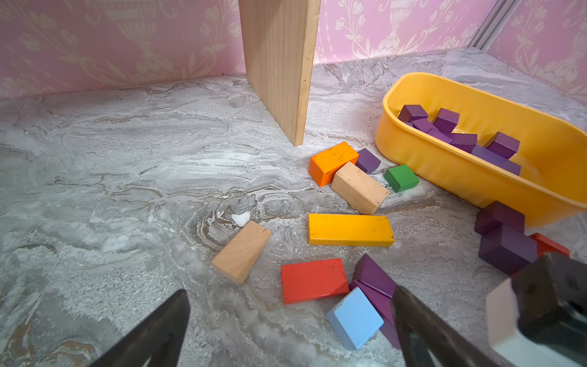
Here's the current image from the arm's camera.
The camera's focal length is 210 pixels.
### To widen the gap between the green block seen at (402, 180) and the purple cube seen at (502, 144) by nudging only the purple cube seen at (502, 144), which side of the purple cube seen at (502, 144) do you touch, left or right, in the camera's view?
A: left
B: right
A: left

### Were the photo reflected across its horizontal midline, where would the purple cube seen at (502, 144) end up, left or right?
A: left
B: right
B: right

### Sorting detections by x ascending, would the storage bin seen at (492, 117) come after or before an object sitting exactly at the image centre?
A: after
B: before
A: after

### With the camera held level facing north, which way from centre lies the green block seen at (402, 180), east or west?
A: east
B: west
A: east

